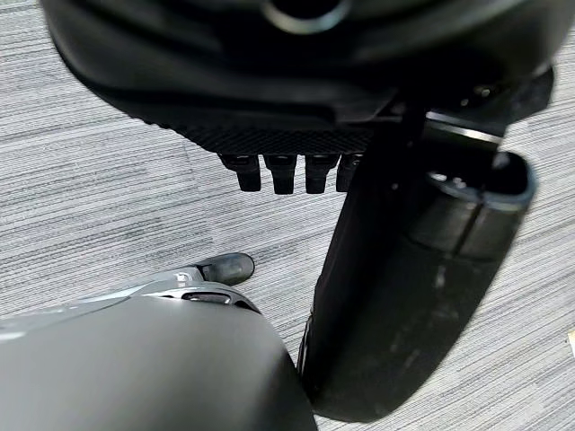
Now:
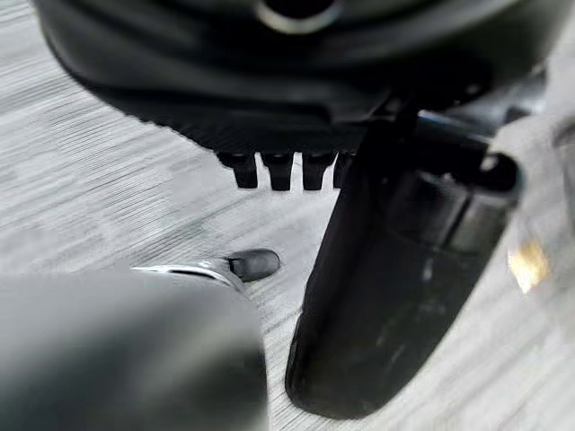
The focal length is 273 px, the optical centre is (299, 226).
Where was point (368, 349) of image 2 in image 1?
on the gripper
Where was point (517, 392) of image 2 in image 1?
out of view
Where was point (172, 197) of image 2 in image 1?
[263, 210]
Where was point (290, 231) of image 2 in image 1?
hidden
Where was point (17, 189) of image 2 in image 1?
[135, 178]
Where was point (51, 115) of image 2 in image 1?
hidden
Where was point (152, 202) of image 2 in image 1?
[245, 212]
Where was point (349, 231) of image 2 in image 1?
on the gripper
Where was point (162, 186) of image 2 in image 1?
[256, 198]
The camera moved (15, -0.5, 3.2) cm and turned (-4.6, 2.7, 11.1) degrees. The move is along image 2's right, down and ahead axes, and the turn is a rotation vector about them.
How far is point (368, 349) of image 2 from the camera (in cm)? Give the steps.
In image 1: it moves with the camera, so can't triangulate
Estimated depth ≈ 6.6 cm
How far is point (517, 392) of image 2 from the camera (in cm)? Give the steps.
In image 1: out of view, so can't triangulate
Estimated depth ≈ 75.3 cm
